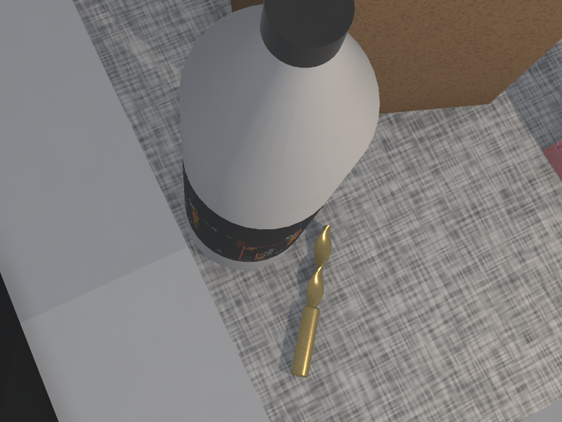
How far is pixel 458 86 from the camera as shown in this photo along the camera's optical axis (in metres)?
0.525

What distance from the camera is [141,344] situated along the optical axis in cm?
123.3

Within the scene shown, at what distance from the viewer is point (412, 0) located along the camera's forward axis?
0.382m

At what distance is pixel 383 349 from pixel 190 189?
8.56 inches

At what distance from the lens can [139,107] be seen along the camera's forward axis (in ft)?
1.769

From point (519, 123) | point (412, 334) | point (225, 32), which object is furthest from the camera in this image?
point (519, 123)

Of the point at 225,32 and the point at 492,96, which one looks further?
the point at 492,96

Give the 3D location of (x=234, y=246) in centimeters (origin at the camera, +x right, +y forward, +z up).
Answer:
(-2.9, 43.2, -2.2)

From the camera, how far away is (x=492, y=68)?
1.634ft

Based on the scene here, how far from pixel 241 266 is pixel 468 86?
8.53 inches

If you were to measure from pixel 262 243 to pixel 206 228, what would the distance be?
3.7 centimetres

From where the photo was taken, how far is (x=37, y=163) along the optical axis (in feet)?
4.203

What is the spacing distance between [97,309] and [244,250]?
2.847ft

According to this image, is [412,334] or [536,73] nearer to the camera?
[412,334]

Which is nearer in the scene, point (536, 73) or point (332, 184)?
point (332, 184)

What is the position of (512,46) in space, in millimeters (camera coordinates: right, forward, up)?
(153, 464, 108)

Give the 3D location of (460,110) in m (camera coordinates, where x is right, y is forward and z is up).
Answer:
(0.146, 0.571, 0.082)

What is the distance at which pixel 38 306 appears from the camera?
1.226m

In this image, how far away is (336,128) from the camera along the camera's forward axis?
0.277 m

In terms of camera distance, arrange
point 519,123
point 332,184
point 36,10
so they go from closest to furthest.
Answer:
point 332,184 < point 519,123 < point 36,10

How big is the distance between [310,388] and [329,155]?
268 mm

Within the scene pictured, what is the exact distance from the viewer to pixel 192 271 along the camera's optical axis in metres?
1.272

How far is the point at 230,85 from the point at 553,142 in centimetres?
39.1
